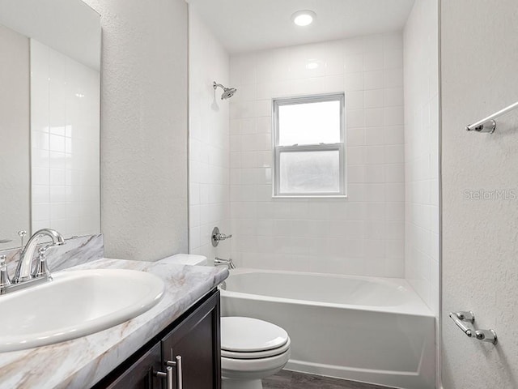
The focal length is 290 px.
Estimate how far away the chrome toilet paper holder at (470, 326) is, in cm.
108.6
